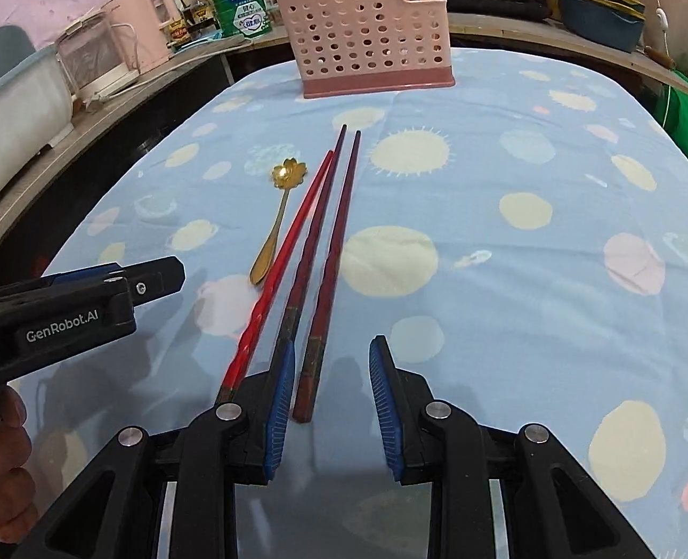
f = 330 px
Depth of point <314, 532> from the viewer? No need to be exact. approximately 10 centimeters
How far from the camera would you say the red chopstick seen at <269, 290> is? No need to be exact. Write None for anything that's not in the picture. approximately 18 centimeters
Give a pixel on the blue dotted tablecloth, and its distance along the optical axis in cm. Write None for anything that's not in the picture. <515, 282>, 15 centimeters
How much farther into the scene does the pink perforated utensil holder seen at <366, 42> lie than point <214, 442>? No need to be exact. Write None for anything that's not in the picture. approximately 23 centimeters
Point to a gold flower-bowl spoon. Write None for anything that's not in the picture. <275, 218>
